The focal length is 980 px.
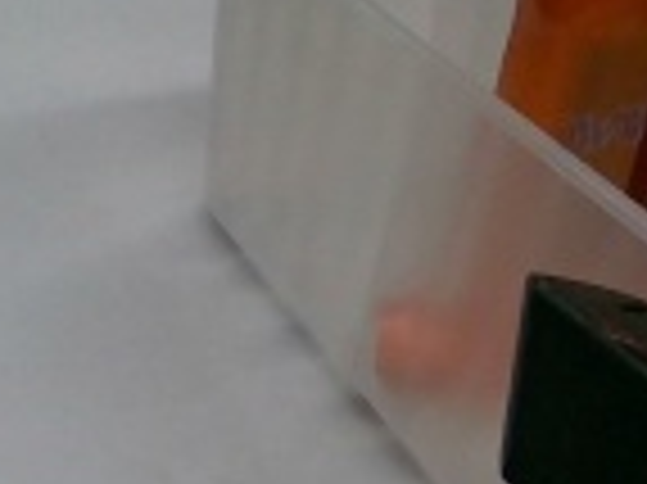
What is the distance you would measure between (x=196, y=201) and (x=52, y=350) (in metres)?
0.074

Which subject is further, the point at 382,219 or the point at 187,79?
the point at 187,79

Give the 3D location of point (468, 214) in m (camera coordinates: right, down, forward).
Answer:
(0.025, -0.005, 0.187)

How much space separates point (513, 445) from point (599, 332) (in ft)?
0.090

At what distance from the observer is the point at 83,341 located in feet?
0.766

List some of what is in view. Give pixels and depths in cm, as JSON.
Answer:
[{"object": "tub", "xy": [359, 151], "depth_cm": 20.7}]

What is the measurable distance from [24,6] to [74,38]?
2.8 cm

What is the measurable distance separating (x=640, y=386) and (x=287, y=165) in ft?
0.484

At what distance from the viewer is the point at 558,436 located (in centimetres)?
10.5

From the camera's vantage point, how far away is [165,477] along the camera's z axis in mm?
208

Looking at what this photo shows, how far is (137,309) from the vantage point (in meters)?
0.246

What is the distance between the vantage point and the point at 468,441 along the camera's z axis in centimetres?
20.5

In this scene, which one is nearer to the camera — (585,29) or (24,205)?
(585,29)

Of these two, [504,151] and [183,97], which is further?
[183,97]

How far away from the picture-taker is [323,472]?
0.221 m

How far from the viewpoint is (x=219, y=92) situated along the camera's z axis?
250 millimetres

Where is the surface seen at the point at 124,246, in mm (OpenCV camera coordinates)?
(-54, 1, 263)

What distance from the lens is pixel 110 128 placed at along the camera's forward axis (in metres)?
0.305
